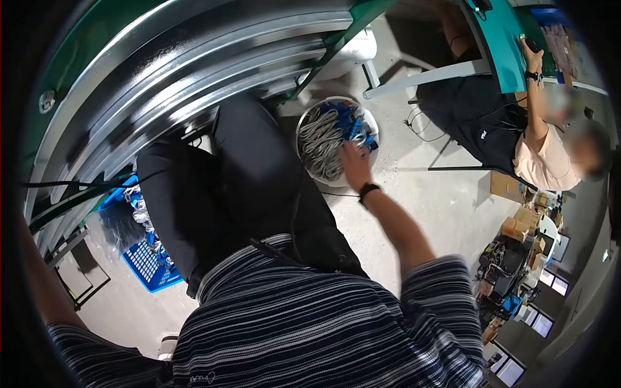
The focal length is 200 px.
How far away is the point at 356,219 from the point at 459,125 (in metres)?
0.775

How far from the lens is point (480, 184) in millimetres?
1491

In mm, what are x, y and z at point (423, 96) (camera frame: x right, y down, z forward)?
(601, -587, 959)

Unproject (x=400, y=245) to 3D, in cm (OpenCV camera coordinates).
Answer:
(16.2, 10.1, 37.9)

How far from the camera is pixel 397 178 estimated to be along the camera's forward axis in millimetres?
1123

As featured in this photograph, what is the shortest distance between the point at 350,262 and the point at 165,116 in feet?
1.623

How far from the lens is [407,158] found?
112.6cm

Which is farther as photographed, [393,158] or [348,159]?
[393,158]

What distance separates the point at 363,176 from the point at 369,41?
1.528 ft

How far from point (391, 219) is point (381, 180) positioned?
0.729m

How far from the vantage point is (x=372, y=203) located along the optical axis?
0.488 metres

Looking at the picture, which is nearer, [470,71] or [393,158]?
[470,71]

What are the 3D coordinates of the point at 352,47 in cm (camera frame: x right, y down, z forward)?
(10.1, -48.3, 51.1)

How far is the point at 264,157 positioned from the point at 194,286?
1.039ft

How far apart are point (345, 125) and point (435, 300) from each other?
21.26 inches

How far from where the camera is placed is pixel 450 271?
0.235 m

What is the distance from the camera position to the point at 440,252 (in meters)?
1.459

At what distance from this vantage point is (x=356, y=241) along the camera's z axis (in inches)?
45.96

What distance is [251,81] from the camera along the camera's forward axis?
0.346 meters

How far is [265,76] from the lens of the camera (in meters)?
0.348
